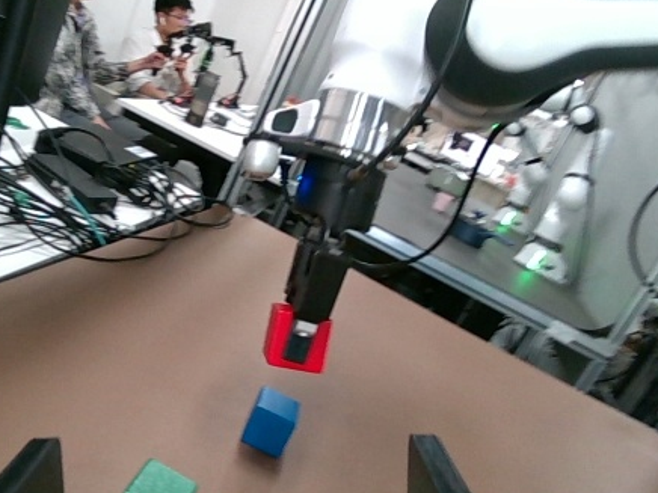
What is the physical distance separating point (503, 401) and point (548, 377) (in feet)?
0.986

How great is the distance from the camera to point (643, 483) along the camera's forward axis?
106.1 cm

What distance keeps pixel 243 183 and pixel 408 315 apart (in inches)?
19.65

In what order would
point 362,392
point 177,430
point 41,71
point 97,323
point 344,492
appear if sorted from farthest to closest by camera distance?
1. point 41,71
2. point 362,392
3. point 97,323
4. point 344,492
5. point 177,430

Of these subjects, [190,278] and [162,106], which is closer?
[190,278]

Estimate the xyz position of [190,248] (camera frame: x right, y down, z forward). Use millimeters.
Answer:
(-259, 2, 1077)

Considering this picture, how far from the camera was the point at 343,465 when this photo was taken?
698 mm

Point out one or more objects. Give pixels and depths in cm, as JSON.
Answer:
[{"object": "blue block", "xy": [272, 421], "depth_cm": 63.0}]

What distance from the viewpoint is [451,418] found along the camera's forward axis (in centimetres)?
94.5

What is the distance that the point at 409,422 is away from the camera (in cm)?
86.4

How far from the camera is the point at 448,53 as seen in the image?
18.08 inches

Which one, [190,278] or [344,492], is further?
[190,278]

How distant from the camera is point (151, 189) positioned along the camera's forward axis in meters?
1.219

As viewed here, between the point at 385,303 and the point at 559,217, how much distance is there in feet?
4.228

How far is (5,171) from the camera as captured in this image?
0.988m

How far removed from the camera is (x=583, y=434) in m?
1.136

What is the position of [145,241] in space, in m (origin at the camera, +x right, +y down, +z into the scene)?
(-0.324, -0.008, 1.009)

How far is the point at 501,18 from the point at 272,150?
225mm
